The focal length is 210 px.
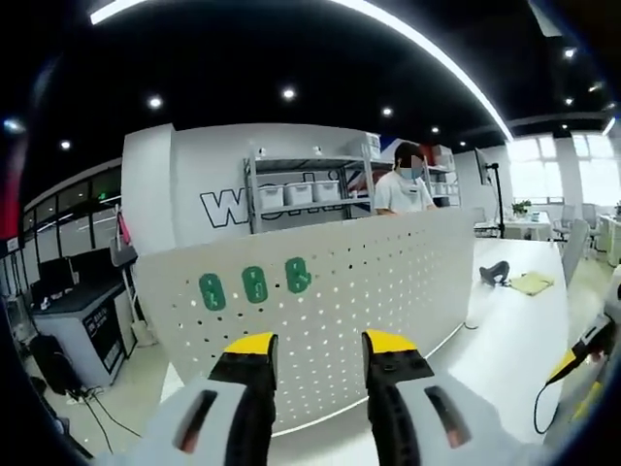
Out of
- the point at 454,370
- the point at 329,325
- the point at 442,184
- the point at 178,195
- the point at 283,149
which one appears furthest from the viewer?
the point at 442,184

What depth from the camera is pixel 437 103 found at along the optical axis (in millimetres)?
2661

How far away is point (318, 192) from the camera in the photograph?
2315 mm

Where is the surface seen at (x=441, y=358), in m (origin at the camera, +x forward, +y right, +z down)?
(0.383, 0.320, 0.308)

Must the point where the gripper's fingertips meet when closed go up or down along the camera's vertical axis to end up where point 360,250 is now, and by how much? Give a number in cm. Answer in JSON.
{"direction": "up", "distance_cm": 3.2}

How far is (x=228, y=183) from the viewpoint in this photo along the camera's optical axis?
94.64 inches

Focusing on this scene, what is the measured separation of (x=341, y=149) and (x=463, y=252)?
308.9 cm

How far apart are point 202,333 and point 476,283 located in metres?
1.02

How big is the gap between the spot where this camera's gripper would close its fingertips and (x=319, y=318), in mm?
153

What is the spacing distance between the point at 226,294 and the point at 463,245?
21.10 inches

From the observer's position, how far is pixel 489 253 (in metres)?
1.05

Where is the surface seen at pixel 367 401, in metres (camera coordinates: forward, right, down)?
(0.317, 0.107, 0.341)

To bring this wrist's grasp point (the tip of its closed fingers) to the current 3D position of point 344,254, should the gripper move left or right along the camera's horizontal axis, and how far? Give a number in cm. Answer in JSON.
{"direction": "right", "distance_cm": 4.2}

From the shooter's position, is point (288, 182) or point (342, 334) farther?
point (288, 182)

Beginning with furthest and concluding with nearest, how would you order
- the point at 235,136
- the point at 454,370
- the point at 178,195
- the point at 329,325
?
the point at 235,136 → the point at 178,195 → the point at 454,370 → the point at 329,325

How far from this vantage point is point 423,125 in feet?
11.57

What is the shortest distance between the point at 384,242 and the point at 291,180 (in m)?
2.64

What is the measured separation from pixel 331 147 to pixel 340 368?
10.625 ft

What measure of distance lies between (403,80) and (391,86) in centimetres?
23.5

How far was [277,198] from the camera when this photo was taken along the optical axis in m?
2.15

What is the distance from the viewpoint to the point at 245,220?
2.53 m

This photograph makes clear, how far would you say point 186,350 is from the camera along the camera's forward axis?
19.1cm

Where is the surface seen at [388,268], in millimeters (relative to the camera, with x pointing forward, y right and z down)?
(312, 117, 49)

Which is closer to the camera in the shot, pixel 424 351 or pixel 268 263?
pixel 268 263

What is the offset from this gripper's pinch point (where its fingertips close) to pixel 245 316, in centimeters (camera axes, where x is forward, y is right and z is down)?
(9.9, -8.1, 4.3)

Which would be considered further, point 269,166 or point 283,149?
point 283,149

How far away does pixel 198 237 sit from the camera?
2.27m
